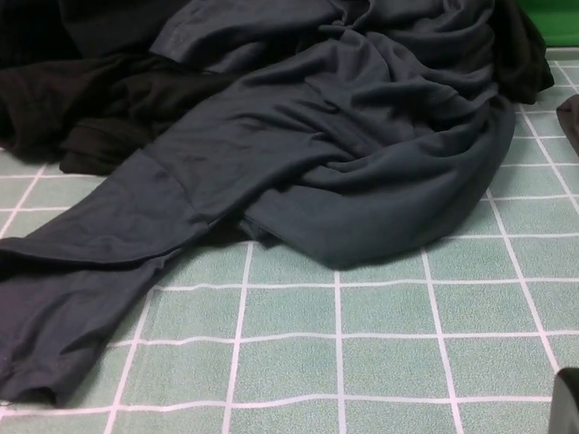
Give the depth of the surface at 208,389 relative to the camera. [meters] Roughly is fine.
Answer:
0.30 m
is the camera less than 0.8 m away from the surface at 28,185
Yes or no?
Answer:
Yes
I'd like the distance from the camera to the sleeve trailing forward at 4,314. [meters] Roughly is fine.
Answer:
0.35 m
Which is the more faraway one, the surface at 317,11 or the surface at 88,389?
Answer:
The surface at 317,11
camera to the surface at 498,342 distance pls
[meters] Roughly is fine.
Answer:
0.32 m
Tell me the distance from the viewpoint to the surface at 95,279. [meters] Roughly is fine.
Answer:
0.36 m
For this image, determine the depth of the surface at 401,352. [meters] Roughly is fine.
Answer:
0.31 m
